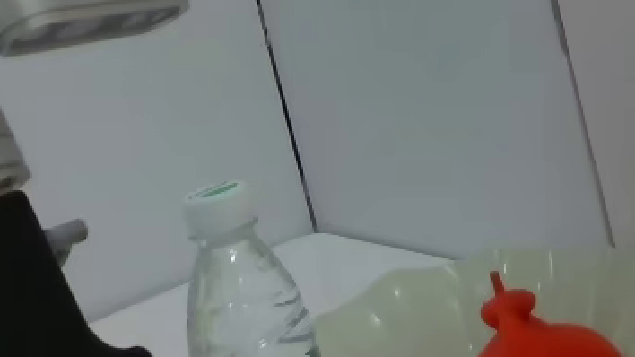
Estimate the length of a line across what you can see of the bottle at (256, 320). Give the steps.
Physical span ≈ 5.6 cm
Edge pixels: (188, 336), (305, 309)
Apparent span = sqrt((305 - 188)^2 + (336 - 309)^2) = 120 px
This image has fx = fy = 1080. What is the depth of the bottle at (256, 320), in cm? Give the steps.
Depth = focal length * physical span / apparent span = 1080 * 5.6 / 120 = 50.4 cm
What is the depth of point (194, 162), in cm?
102.8
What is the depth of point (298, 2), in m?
1.00
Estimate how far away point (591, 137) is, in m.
0.72
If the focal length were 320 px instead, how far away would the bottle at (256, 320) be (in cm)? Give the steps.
Depth = focal length * physical span / apparent span = 320 * 5.6 / 120 = 14.9 cm
